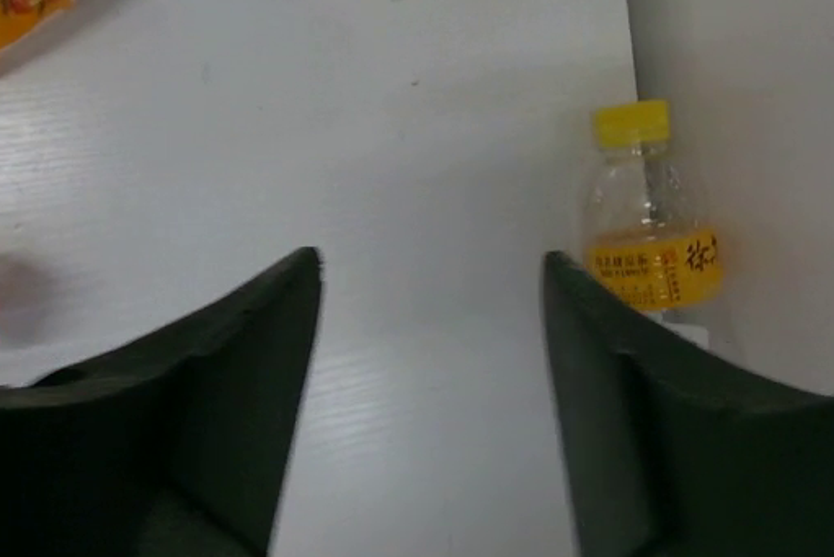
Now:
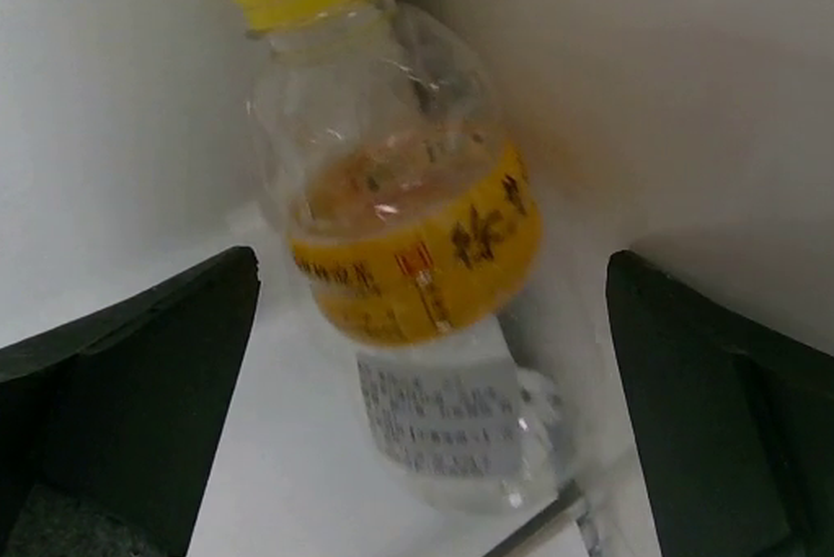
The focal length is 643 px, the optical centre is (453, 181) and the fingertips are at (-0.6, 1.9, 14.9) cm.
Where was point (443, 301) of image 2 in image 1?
[677, 283]
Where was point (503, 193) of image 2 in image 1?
[711, 241]
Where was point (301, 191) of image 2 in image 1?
[607, 218]
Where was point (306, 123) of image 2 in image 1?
[615, 189]
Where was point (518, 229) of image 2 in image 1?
[714, 262]
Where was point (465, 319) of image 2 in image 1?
[687, 298]
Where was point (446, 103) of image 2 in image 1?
[688, 196]
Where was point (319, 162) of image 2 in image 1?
[619, 208]
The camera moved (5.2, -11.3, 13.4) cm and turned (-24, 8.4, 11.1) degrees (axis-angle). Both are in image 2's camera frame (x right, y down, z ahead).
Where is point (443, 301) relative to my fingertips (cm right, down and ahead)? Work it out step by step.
Same point in image 1: (677, 283)
Lens distortion: small
With the camera's turn undone = (677, 283) rotated by (24, -8.4, -11.1) degrees = (570, -25)
Shift in y = -25 - 301 = -326 px
Pixels from centre = -25 - 181 = -206 px
Depth = (focal length * move down - pixels from centre * move ahead) / shift = (643 * (-11.3) - (-206) * 13.4) / (-326) = (-7265.9 - (-2760.4)) / (-326) = -4505.5 / (-326) = 13.8 cm
Right of the camera = (x - centre x) * depth / focal length = (443 - 453) * 13.8 / 643 = -0.2 cm
Down from the camera = (y - centre y) * depth / focal length = (301 - 181) * 13.8 / 643 = 2.6 cm
Offset = (right, down, depth) - fingertips = (-0.2, 2.6, 13.8) - (-0.6, 1.9, 14.9) = (0.4, 0.7, -1.1) cm
Between the fingers? yes
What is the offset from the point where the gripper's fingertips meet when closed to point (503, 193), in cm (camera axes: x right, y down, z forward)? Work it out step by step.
Same point in image 1: (711, 241)
Lens distortion: small
With the camera's turn undone = (711, 241) rotated by (24, -8.4, -11.1) degrees = (599, -75)
Shift in y = -75 - 193 = -268 px
Pixels from centre = -75 - 181 = -256 px
Depth = (focal length * move down - pixels from centre * move ahead) / shift = (643 * (-11.3) - (-256) * 13.4) / (-268) = (-7265.9 - (-3430.4)) / (-268) = -3835.5 / (-268) = 14.3 cm
Right of the camera = (x - centre x) * depth / focal length = (503 - 453) * 14.3 / 643 = 1.1 cm
Down from the camera = (y - centre y) * depth / focal length = (193 - 181) * 14.3 / 643 = 0.3 cm
Offset = (right, down, depth) - fingertips = (1.1, 0.3, 14.3) - (-0.6, 1.9, 14.9) = (1.7, -1.6, -0.6) cm
Between the fingers? maybe
